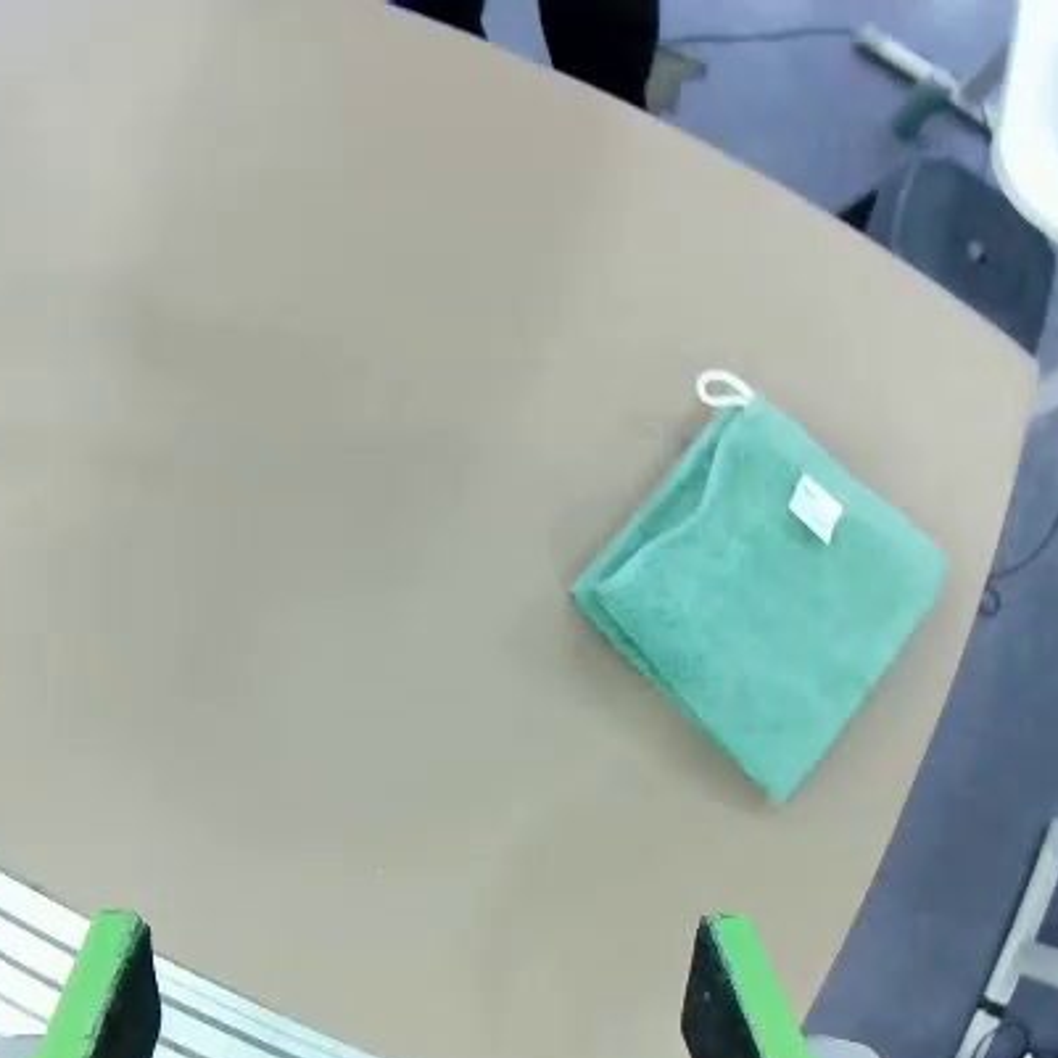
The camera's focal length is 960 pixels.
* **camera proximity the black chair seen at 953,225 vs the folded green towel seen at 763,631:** folded green towel
